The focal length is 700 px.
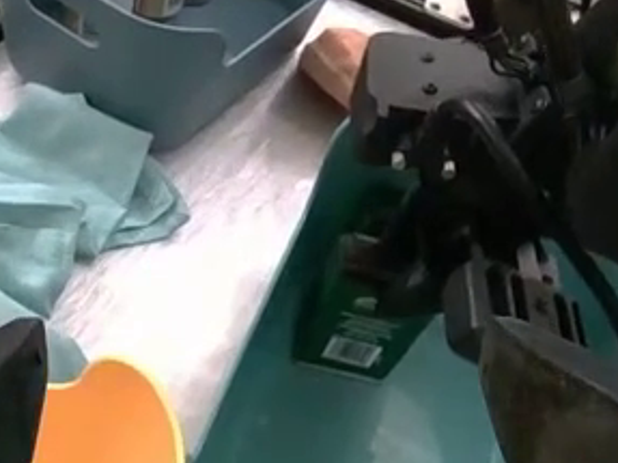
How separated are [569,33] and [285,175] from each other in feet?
0.939

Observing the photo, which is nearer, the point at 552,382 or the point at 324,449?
the point at 552,382

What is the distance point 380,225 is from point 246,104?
7.47 inches

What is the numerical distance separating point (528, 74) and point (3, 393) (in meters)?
0.238

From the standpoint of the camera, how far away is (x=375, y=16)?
679mm

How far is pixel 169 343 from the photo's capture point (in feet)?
1.279

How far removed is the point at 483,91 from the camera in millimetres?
274

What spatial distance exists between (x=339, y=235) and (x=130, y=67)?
0.158 metres

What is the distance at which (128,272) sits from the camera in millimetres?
410

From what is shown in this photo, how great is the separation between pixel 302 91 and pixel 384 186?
199 mm

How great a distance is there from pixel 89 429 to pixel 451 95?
0.637 feet

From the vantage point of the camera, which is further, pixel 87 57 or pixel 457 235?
pixel 87 57

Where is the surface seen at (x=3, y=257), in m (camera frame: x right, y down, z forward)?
(-0.163, 0.014, 0.354)

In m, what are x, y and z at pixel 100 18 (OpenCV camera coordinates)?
(-0.118, -0.121, 0.382)

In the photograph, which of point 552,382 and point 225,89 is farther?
point 225,89

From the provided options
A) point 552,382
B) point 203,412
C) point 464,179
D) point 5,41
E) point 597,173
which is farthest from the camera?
point 5,41

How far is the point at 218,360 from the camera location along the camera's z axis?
0.394 m

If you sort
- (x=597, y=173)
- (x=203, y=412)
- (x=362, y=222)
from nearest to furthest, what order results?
1. (x=597, y=173)
2. (x=203, y=412)
3. (x=362, y=222)

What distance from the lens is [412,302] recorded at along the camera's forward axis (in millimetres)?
351

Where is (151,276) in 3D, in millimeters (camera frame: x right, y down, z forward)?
(-96, 27, 415)

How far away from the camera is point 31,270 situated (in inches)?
14.10

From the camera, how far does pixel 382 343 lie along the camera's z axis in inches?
15.43

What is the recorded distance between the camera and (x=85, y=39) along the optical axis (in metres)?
0.410
